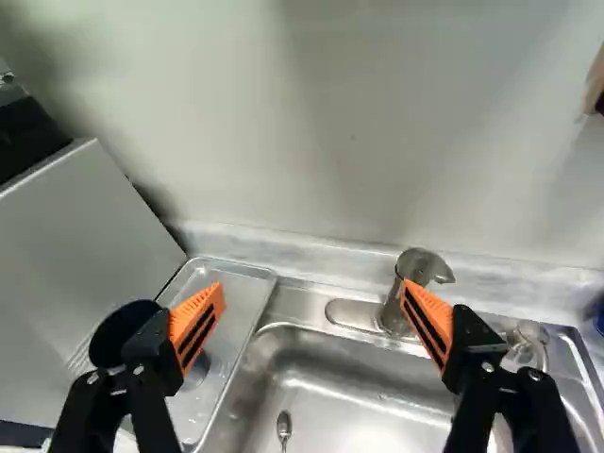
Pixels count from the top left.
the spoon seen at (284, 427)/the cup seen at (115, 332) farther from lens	spoon
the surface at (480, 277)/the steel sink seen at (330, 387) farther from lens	steel sink seen at (330, 387)
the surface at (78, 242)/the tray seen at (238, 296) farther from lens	tray seen at (238, 296)
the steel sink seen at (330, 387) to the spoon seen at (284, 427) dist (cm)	12.6
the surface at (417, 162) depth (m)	0.313
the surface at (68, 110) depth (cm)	40.1
